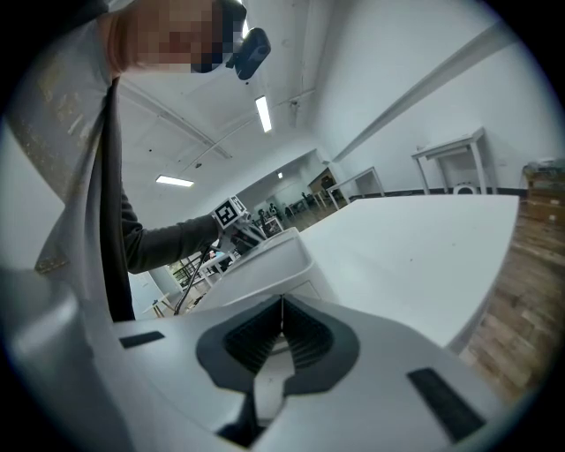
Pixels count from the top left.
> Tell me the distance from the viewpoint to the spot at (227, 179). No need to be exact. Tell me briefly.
About 4.2 m from the camera.
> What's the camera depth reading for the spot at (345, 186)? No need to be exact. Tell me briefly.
Close to 4.1 m.
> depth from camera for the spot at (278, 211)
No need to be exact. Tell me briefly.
Close to 5.5 m.
